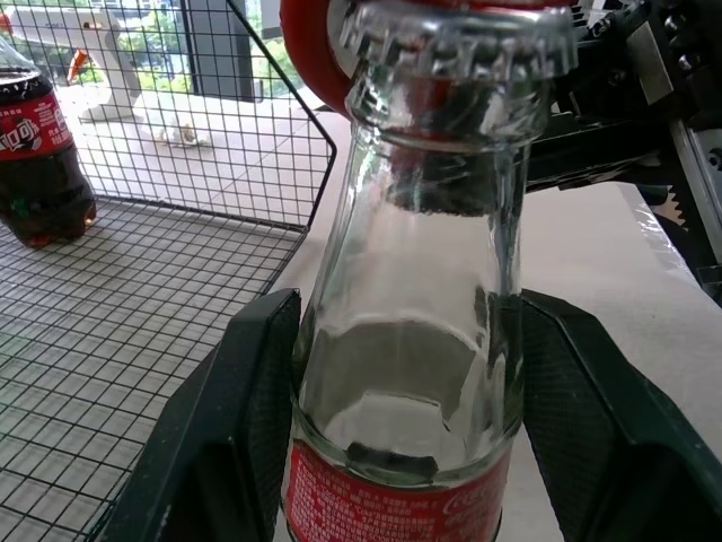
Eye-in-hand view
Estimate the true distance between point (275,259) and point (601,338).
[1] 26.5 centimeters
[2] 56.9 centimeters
1
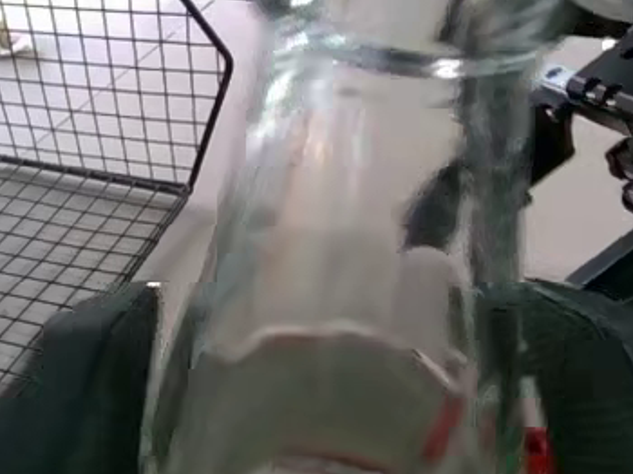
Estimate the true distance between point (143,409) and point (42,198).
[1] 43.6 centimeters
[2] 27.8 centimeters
2
